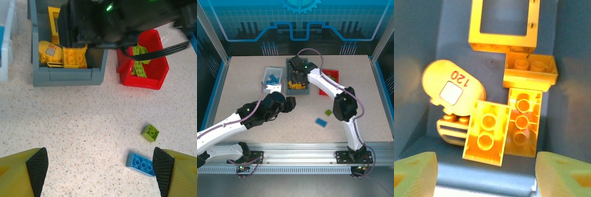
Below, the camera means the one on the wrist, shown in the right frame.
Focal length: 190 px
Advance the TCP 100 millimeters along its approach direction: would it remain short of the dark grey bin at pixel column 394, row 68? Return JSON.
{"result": false}

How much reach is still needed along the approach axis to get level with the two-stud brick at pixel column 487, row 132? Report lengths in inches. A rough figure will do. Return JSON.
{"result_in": 2}

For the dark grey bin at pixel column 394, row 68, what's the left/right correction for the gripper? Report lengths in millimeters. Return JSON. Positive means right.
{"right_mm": -64}

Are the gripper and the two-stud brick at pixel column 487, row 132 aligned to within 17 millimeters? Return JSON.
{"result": false}

